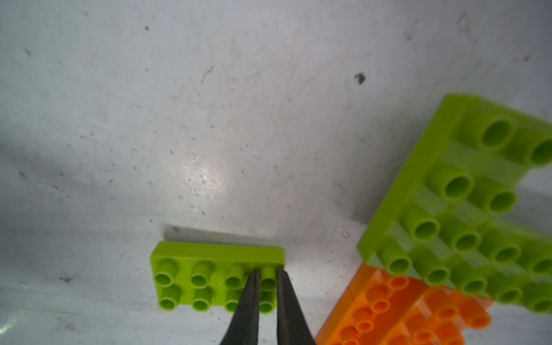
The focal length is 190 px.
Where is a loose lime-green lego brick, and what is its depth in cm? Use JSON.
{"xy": [214, 257], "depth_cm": 9.1}
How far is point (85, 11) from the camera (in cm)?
6.5
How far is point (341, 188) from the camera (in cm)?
8.8
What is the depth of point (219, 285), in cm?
9.7
